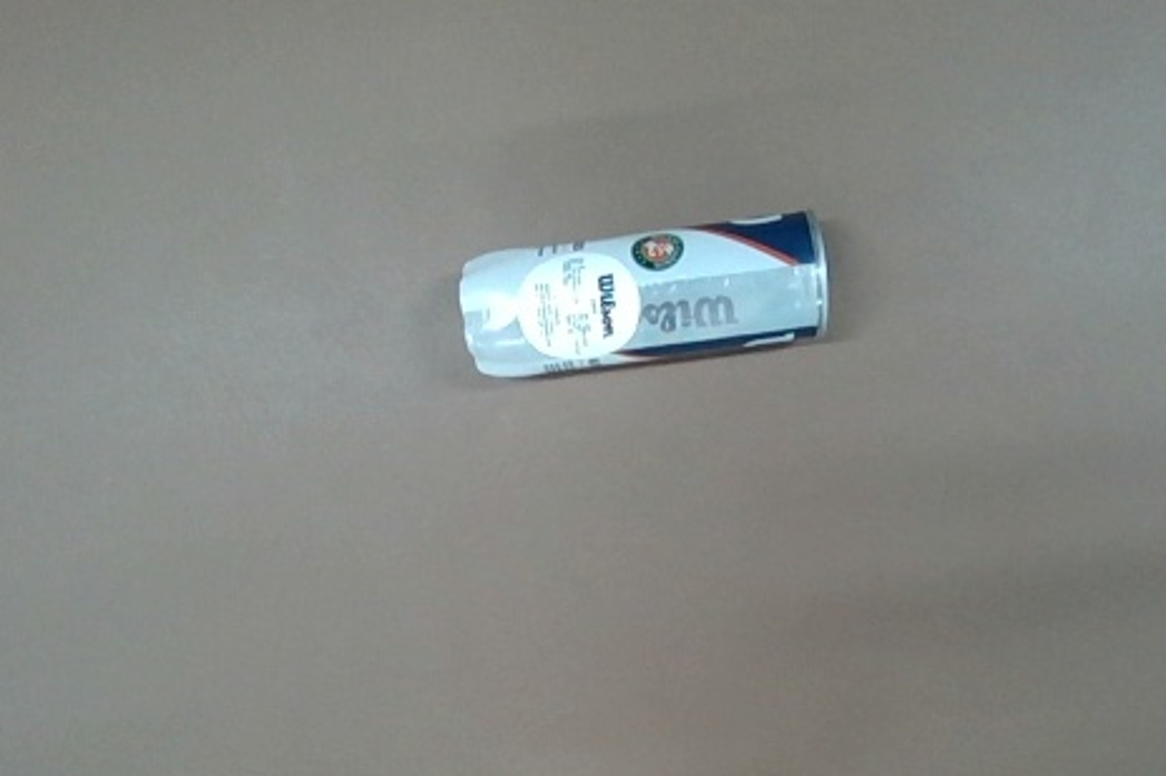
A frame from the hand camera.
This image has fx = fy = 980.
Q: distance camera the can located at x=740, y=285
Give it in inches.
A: Somewhere near 21.9 inches.
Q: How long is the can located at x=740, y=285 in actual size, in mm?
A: Around 210 millimeters long.
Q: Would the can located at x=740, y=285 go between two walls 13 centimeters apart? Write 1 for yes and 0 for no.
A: 1
